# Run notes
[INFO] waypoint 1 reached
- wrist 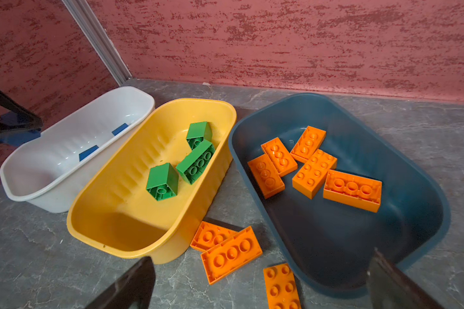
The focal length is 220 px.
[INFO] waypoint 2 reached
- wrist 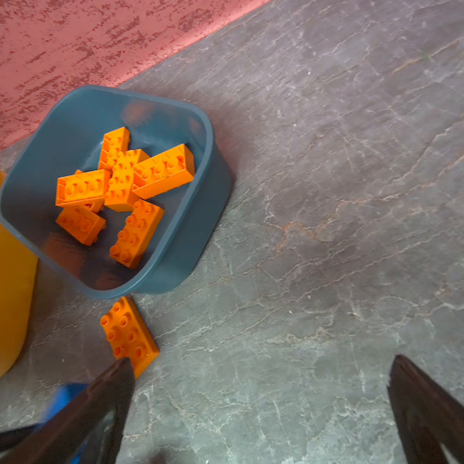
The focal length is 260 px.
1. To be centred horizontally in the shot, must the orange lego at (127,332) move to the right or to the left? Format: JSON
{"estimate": "right"}
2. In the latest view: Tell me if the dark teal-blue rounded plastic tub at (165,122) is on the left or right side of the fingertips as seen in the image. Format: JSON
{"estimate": "left"}
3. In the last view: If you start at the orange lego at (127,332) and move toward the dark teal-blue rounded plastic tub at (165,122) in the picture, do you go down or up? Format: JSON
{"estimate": "up"}
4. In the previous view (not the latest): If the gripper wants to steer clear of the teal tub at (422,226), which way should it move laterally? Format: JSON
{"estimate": "left"}
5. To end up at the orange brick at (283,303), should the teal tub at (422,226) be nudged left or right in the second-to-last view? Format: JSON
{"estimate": "left"}
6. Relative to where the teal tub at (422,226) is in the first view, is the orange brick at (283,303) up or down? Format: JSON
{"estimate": "down"}
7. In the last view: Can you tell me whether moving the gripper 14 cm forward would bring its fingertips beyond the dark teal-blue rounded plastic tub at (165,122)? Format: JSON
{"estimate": false}
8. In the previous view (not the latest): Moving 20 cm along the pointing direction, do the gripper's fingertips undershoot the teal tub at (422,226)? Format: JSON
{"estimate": false}
